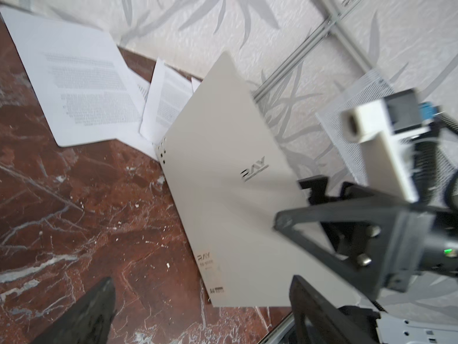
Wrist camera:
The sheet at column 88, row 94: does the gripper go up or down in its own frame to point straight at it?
It's up.
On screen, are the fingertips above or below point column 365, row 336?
The fingertips appear above point column 365, row 336 in the picture.
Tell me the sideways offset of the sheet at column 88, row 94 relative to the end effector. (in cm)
Around 22.5 centimetres to the left.
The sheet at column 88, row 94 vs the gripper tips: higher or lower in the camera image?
In the camera image, the sheet at column 88, row 94 appears higher than the gripper tips.
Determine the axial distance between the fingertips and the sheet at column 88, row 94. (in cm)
36.8 centimetres from the fingertips.
